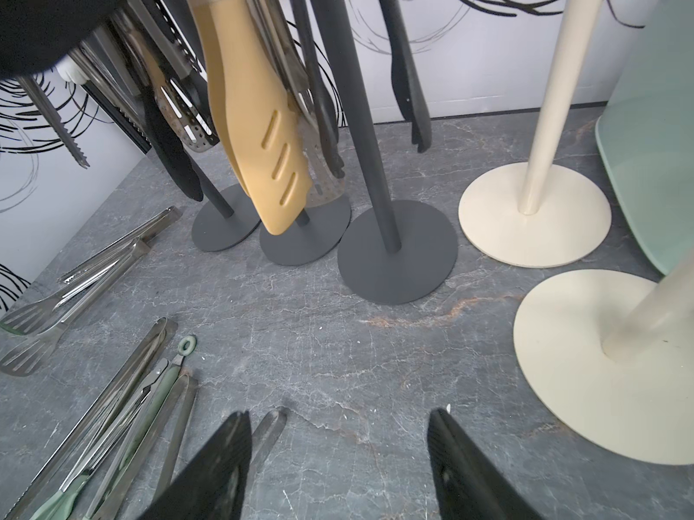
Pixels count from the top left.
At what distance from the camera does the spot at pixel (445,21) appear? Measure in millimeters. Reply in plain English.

The spot at pixel (445,21) sits 394 mm from the camera.

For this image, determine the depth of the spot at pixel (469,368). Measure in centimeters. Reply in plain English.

The z-distance from the camera to the spot at pixel (469,368) is 26.2 cm.

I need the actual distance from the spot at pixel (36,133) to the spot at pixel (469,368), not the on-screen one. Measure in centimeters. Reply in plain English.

distance from the spot at pixel (36,133) to the spot at pixel (469,368) is roughly 89.1 cm

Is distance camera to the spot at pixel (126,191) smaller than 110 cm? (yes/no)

yes

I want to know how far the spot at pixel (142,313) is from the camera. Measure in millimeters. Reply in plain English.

Looking through the camera, the spot at pixel (142,313) is about 415 mm away.

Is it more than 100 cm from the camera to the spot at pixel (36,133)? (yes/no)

no

